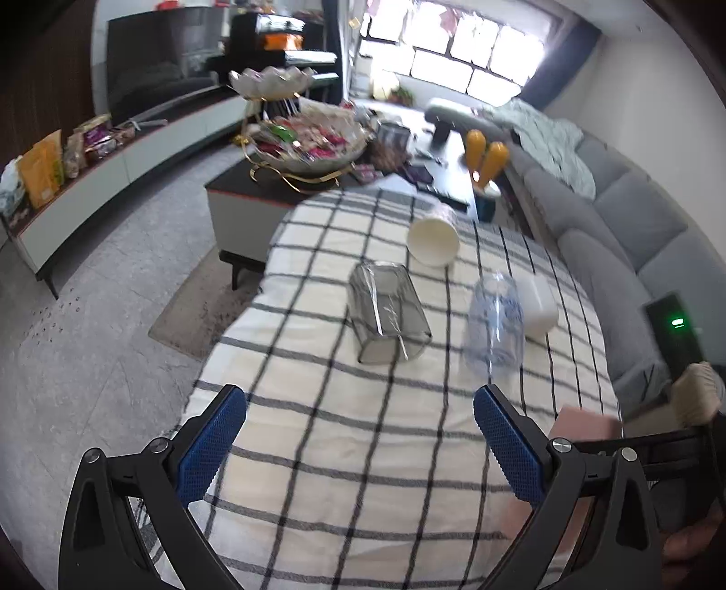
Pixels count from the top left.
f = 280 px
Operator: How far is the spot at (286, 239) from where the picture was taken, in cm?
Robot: Around 36.9 cm.
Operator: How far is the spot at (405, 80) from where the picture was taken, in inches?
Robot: About 130.1 in.
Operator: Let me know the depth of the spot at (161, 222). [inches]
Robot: Close to 42.2 in.
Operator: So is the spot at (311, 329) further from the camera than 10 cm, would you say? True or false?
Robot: true
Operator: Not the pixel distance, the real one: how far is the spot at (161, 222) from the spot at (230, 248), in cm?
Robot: Just about 73.7 cm.
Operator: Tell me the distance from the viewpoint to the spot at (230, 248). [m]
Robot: Estimated at 0.729 m.
